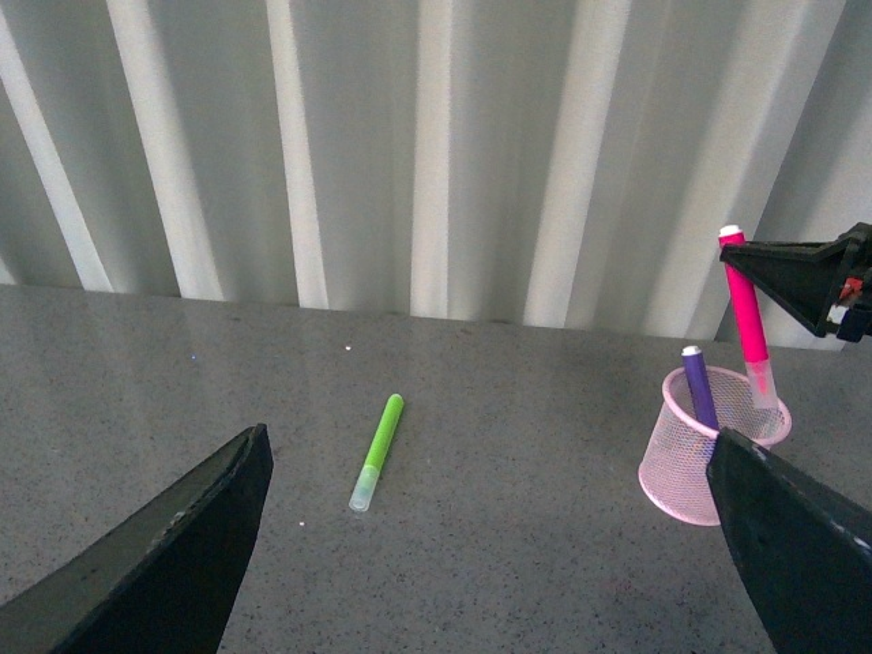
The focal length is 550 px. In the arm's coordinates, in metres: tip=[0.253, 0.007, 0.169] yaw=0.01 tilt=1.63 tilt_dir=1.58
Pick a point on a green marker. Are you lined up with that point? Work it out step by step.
Green marker: at (371, 470)
Going straight down, the gripper lands: below the picture
Offset right in the picture: about -0.054 m
Offset up in the picture: about 0.270 m
Picture right, in the arm's axes = (cos(yaw), sin(yaw)) = (cos(0.01), sin(0.01)) = (1.000, 0.010)
Picture up, in the arm's axes = (-sin(yaw), cos(yaw)) = (-0.010, 1.000)
Move = offset right * picture right + offset up * picture up = -0.054 * (1.000, 0.010) + 0.270 * (-0.010, 1.000) = (-0.057, 0.269) m
New position = tip + move = (0.253, 0.007) + (-0.057, 0.269) = (0.196, 0.276) m
Length of the move = sqrt((-0.057)^2 + 0.269^2) = 0.275 m
Lined up (within 0.02 m)? 0.275 >= 0.02, so no
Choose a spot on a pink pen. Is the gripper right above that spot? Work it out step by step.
Pink pen: at (745, 307)
Going straight down, the gripper lands: below the picture
Offset right in the picture: about 0.194 m
Offset up in the picture: about 0.238 m
Picture right, in the arm's axes = (cos(yaw), sin(yaw)) = (cos(0.01), sin(0.01)) = (1.000, 0.010)
Picture up, in the arm's axes = (-sin(yaw), cos(yaw)) = (-0.010, 1.000)
Move = offset right * picture right + offset up * picture up = 0.194 * (1.000, 0.010) + 0.238 * (-0.010, 1.000) = (0.192, 0.240) m
New position = tip + move = (0.253, 0.007) + (0.192, 0.240) = (0.445, 0.247) m
Length of the move = sqrt(0.192^2 + 0.240^2) = 0.307 m
Lined up (within 0.02 m)? 0.307 >= 0.02, so no
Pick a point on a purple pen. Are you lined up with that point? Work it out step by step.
Purple pen: at (695, 364)
Going straight down, the gripper lands: below the picture
Offset right in the picture: about 0.201 m
Offset up in the picture: about 0.289 m
Picture right, in the arm's axes = (cos(yaw), sin(yaw)) = (cos(0.01), sin(0.01)) = (1.000, 0.010)
Picture up, in the arm's axes = (-sin(yaw), cos(yaw)) = (-0.010, 1.000)
Move = offset right * picture right + offset up * picture up = 0.201 * (1.000, 0.010) + 0.289 * (-0.010, 1.000) = (0.198, 0.291) m
New position = tip + move = (0.253, 0.007) + (0.198, 0.291) = (0.451, 0.298) m
Length of the move = sqrt(0.198^2 + 0.291^2) = 0.352 m
Lined up (within 0.02 m)? 0.352 >= 0.02, so no
